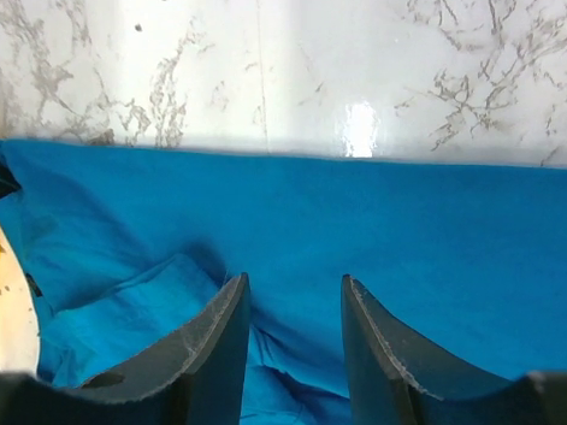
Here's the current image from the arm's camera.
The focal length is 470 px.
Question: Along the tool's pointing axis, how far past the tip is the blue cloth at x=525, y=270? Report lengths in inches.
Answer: 1.1 in

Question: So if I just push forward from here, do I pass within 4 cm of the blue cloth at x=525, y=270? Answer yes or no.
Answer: no

